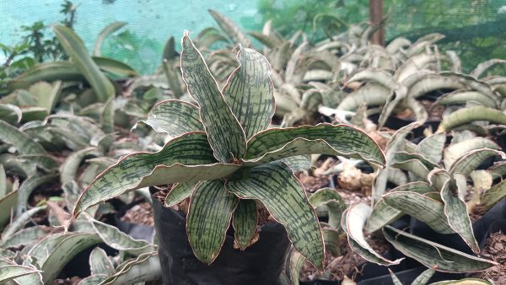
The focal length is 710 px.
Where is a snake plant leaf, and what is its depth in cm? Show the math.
Position in the image: (156, 169)
Opposite edges: (77, 202), (237, 165)
Size in pixels = sqrt((237 - 77)**2 + (202 - 165)**2) = 164 px
Actual size ~ 15.9 cm
Distance from the camera = focal length * actual size / size in pixels = 710 * 15.9 / 164 = 68.8 cm
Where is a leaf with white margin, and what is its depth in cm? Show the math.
Position in the image: (212, 105)
Opposite edges: (185, 31), (235, 158)
Size in pixels = sqrt((235 - 185)**2 + (158 - 31)**2) = 136 px
Actual size ~ 14.0 cm
Distance from the camera = focal length * actual size / size in pixels = 710 * 14.0 / 136 = 73.1 cm
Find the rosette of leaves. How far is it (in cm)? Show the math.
Position in the image: (233, 158)
Opposite edges: (104, 171), (382, 164)
Size in pixels = sqrt((382 - 104)**2 + (171 - 164)**2) = 278 px
Actual size ~ 28.7 cm
Distance from the camera = focal length * actual size / size in pixels = 710 * 28.7 / 278 = 73.3 cm
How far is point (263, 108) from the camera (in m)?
0.767
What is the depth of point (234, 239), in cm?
75.8
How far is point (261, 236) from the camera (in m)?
0.767
